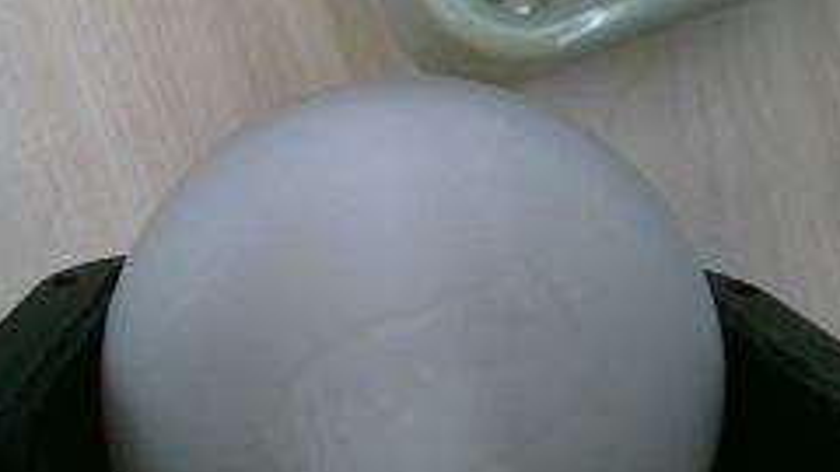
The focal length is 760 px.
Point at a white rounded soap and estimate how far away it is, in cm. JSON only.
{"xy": [414, 344], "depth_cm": 6.8}
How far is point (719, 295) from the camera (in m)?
0.086
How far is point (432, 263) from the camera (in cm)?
6.8
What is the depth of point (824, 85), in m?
0.156
